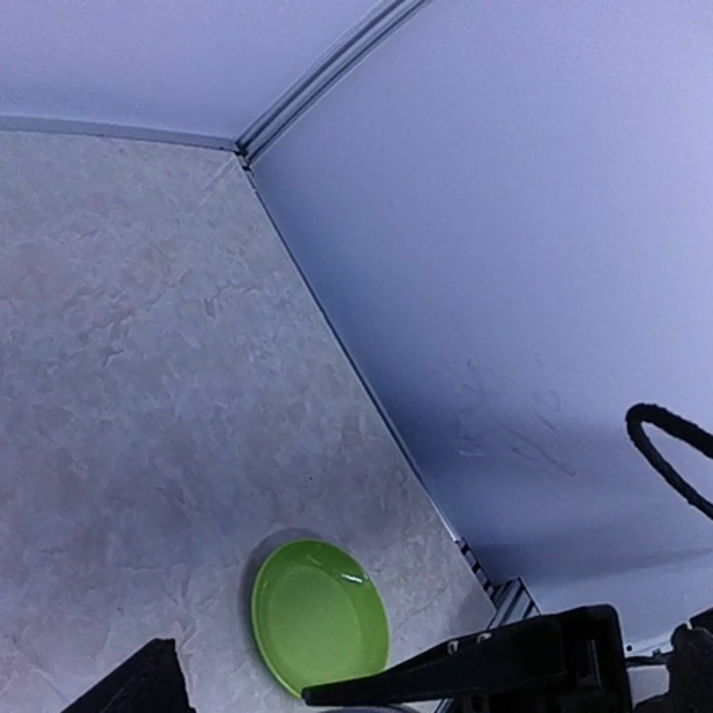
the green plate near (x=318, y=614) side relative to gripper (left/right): Left
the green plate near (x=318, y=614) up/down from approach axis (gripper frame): Down by 0.291 m
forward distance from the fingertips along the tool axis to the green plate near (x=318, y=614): 0.269 m
